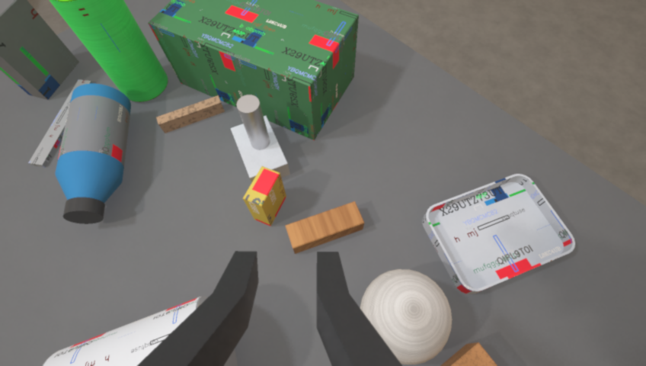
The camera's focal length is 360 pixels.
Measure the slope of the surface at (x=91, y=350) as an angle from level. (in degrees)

39°.

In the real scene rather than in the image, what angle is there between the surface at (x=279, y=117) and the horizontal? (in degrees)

90°.

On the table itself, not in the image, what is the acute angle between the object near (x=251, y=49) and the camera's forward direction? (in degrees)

60°.

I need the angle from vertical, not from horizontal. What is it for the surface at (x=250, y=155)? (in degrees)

90°.

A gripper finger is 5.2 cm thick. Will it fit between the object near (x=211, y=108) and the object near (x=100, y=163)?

No.

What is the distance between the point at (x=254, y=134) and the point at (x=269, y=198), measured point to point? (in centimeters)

6.3 cm.

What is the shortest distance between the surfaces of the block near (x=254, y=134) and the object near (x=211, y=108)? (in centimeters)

4.2 cm.

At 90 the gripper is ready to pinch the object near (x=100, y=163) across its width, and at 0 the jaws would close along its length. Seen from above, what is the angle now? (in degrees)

81°.

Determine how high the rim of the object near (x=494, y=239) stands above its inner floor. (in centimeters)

1.3 cm.

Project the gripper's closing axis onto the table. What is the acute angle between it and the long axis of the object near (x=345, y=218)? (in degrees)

20°.

